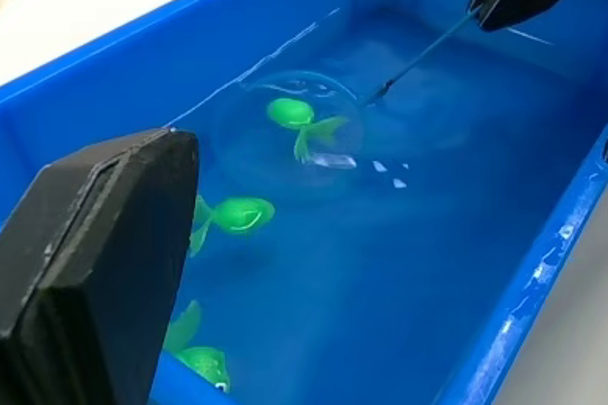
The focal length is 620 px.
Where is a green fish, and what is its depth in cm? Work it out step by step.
Pixel: (293, 113)
Edge pixels: (296, 98), (324, 143)
Span in the image = √((324 - 296)² + (143 - 98)²) = 53 px
Physical span ≈ 2.7 cm
Depth = focal length · physical span / span in the image = 620 · 2.7 / 53 = 31.6 cm
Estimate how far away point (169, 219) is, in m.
0.081
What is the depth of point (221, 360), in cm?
21.1
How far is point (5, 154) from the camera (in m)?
0.219
